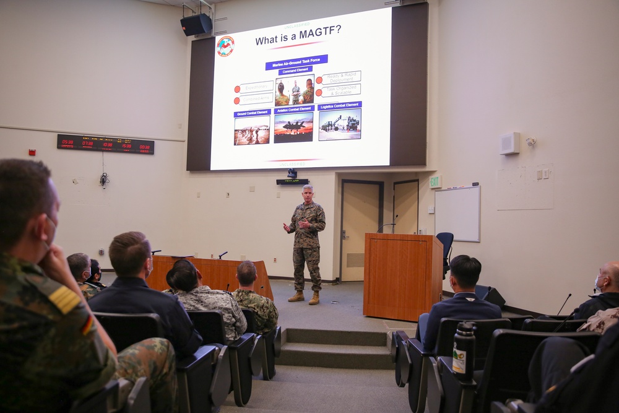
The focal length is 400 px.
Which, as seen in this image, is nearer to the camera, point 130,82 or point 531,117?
point 531,117

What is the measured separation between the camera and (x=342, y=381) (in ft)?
10.5

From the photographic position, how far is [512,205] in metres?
4.84

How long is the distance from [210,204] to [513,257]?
16.6ft

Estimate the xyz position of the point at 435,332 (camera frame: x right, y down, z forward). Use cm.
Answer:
(66, 66, 210)

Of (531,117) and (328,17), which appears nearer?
(531,117)

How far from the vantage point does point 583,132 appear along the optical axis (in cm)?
409

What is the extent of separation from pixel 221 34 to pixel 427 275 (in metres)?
5.88

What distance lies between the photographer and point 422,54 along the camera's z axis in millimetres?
6148

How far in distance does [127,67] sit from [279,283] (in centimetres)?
488

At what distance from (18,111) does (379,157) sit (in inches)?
248

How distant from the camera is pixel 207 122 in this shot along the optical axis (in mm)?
7332

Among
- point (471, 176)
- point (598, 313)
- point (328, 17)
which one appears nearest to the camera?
point (598, 313)

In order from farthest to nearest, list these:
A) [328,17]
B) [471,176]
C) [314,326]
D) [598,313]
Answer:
[328,17] > [471,176] > [314,326] > [598,313]

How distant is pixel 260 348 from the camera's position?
106 inches

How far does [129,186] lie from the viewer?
289 inches

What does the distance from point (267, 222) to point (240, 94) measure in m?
2.33

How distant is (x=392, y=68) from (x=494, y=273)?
3.38 m

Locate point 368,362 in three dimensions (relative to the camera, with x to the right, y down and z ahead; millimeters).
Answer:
(525, 1384, 3543)

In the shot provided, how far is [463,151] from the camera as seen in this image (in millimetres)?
5633

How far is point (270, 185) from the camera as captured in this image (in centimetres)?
702

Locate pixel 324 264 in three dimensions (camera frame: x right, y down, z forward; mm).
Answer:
(252, 957, 6637)

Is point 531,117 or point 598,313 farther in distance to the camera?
point 531,117
